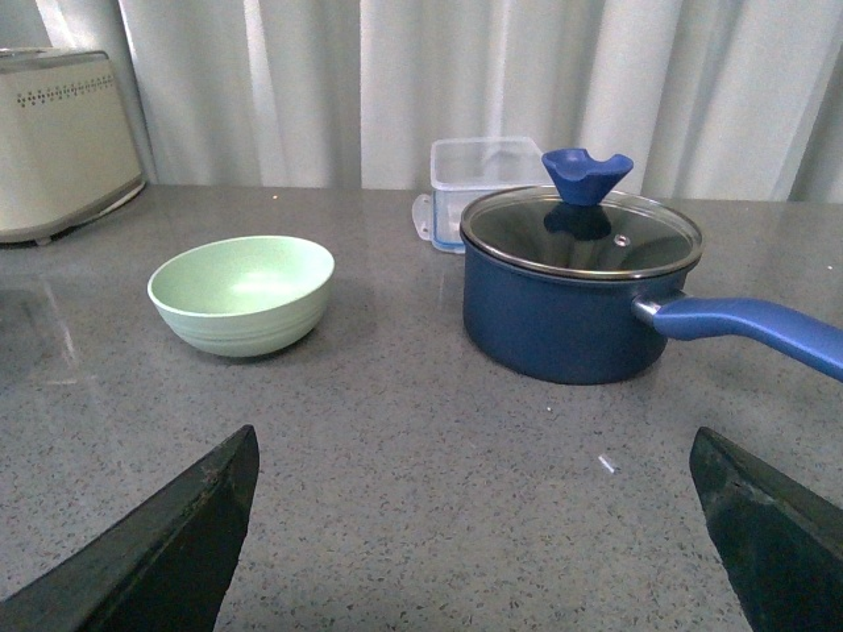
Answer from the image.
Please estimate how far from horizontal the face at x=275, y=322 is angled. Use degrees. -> 75
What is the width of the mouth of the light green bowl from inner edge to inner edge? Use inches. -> 5.0
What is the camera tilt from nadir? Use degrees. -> 59
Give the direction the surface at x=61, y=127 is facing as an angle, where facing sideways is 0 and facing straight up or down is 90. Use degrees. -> 0
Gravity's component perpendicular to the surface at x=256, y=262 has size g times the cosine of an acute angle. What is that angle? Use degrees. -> 70
